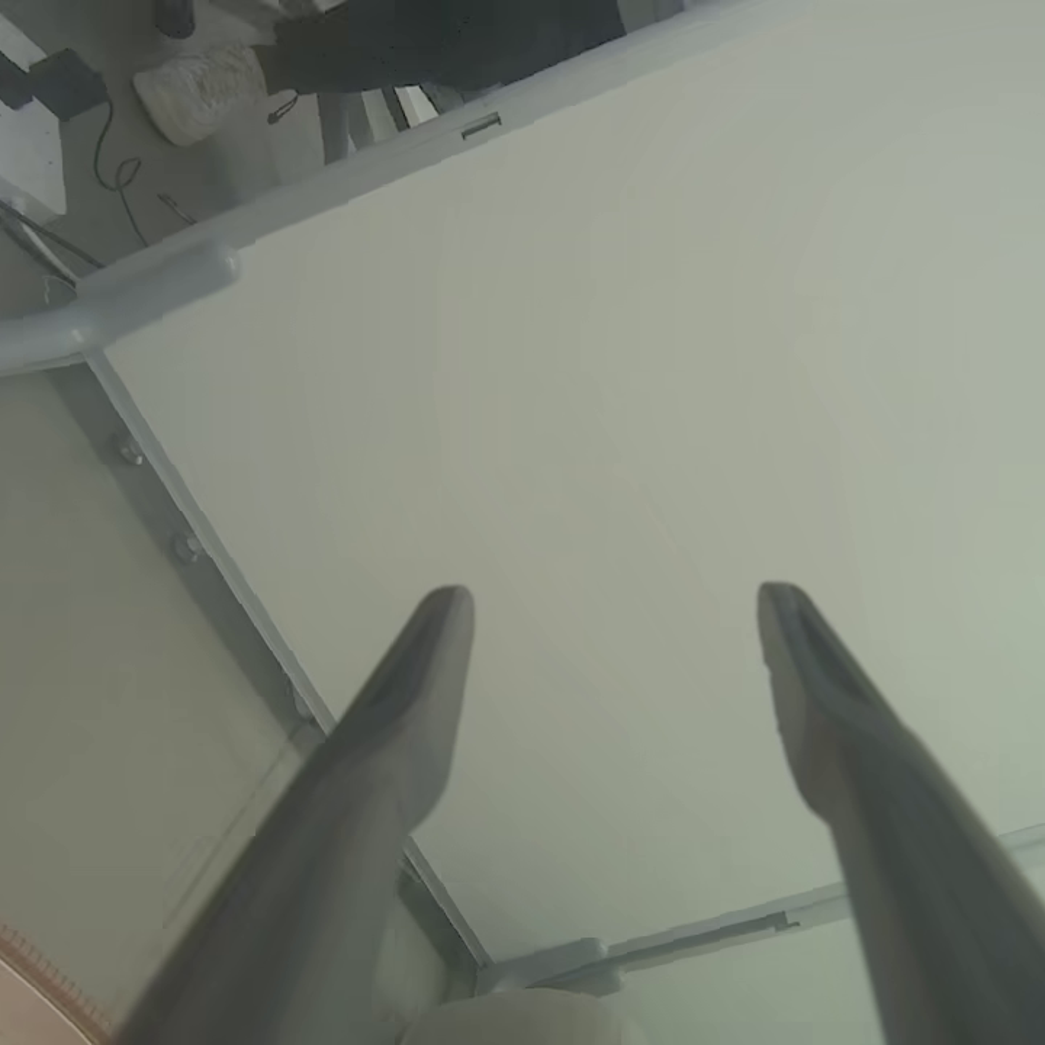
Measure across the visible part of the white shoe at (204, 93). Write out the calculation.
Physical span ≈ 11.7 cm
Opposite edges: (188, 56), (218, 126)
Apparent span = √((218 - 188)² + (126 - 56)²) = 76 px
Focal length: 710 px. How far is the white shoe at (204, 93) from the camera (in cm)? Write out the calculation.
Distance = focal length · physical span / apparent span = 710 · 11.7 / 76 = 109.3 cm
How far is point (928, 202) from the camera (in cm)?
62.2
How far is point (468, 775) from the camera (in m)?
0.87
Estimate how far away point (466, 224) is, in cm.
62.5
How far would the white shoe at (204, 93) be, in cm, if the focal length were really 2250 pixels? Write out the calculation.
Distance = focal length · physical span / apparent span = 2250 · 11.7 / 76 = 346.4 cm
